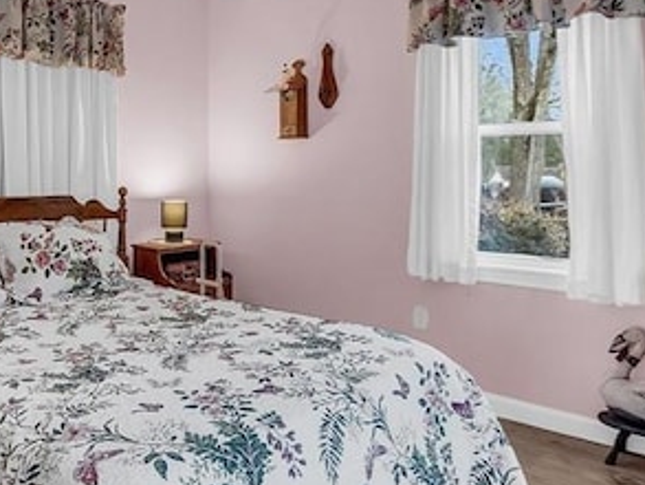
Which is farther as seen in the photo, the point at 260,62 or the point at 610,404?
the point at 260,62

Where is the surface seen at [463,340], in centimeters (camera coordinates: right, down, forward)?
(69, 49, 379)

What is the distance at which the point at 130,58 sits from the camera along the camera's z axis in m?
4.14

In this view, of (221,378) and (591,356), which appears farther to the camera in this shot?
(591,356)

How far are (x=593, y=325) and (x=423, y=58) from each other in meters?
1.50

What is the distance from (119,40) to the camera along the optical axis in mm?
3898

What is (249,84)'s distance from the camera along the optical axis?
4509mm

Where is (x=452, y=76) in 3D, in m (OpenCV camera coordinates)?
(0.63, -0.85, 3.60)

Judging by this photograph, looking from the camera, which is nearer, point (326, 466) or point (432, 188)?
point (326, 466)

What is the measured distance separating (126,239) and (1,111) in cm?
111

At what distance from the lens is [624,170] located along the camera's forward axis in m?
3.16

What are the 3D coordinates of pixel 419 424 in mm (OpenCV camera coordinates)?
(268, 537, 2183)

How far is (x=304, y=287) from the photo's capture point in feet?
14.4

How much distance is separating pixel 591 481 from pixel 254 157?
2593 millimetres

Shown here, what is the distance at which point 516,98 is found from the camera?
363cm

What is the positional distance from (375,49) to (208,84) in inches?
52.8

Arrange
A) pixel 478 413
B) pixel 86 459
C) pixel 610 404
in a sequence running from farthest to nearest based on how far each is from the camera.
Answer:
1. pixel 610 404
2. pixel 478 413
3. pixel 86 459

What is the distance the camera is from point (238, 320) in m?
2.68

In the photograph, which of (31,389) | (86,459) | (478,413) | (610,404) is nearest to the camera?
(86,459)

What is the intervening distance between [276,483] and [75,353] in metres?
0.89

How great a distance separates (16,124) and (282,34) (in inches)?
70.6

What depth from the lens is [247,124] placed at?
4545 millimetres

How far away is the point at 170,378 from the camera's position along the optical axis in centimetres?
196
